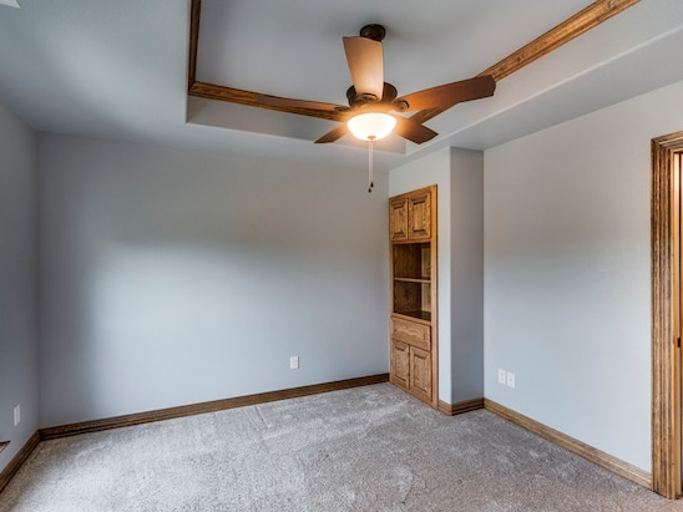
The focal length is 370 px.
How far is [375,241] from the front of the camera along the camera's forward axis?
4.00 m

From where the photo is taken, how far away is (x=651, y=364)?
2.17 metres

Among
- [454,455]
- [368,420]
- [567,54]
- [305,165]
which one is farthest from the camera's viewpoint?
[305,165]

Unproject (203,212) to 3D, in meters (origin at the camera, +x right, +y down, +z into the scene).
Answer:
(-1.21, -0.38, 3.28)

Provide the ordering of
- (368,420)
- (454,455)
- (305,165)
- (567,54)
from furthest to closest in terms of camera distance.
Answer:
(305,165) > (368,420) > (454,455) > (567,54)

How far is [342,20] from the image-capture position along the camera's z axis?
188 centimetres

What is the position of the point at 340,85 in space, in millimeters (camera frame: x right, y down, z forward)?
(-4, -1164, 2554)

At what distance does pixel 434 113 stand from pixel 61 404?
12.0ft

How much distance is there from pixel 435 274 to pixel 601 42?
2.00 m

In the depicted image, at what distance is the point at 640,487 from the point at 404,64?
2.86 meters

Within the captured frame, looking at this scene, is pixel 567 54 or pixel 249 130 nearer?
pixel 567 54

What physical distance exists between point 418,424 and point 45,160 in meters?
3.54

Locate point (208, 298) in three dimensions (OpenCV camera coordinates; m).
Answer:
(-1.17, 0.37, 3.30)

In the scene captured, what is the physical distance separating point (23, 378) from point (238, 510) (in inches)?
69.4

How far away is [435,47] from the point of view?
2127 millimetres

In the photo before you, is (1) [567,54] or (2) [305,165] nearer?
(1) [567,54]

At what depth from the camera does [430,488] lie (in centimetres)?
218

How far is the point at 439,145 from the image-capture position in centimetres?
317

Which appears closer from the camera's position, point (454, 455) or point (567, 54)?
point (567, 54)

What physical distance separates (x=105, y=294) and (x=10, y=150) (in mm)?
1169

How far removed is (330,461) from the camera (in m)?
2.48

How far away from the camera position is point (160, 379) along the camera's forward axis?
314 cm

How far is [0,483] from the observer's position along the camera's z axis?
7.05ft
